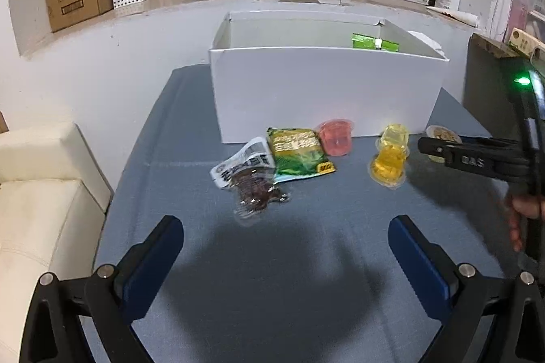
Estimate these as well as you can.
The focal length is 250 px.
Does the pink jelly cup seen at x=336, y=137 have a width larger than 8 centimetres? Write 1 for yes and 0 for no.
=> 0
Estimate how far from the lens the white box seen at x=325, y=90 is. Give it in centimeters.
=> About 26.5 centimetres.
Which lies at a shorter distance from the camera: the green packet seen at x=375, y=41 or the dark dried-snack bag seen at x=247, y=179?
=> The dark dried-snack bag.
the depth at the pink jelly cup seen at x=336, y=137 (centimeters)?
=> About 28.6 centimetres.
